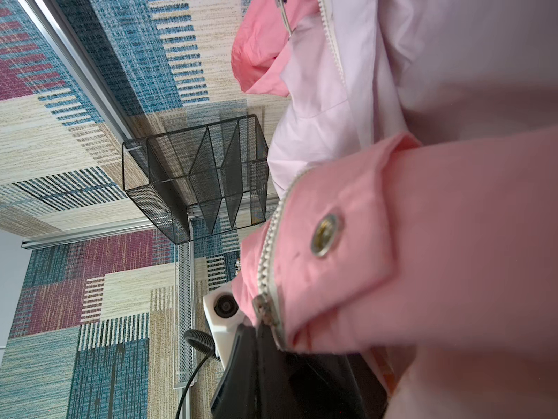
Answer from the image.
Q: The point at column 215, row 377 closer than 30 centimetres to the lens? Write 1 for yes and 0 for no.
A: 0
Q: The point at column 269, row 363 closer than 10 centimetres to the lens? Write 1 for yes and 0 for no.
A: 1
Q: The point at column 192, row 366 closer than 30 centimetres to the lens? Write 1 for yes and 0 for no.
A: 0
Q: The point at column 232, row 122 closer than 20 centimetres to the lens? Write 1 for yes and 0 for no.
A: 0
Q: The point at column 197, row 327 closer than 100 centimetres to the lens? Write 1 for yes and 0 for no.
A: 1
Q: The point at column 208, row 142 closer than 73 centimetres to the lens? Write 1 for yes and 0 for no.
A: 1
